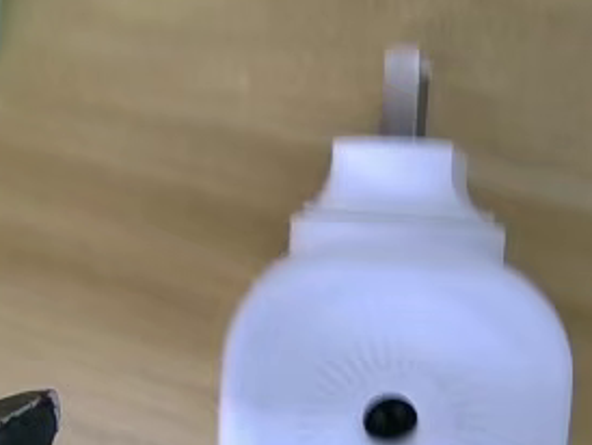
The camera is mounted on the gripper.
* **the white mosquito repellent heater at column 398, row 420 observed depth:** 0.110 m.
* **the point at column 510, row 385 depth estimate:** 0.109 m.
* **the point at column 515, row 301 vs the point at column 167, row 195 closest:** The point at column 515, row 301.
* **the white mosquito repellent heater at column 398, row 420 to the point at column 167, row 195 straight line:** 0.076 m.
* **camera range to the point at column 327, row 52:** 0.167 m.
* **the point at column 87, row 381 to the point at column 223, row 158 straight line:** 0.052 m.
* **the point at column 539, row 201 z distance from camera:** 0.165 m.
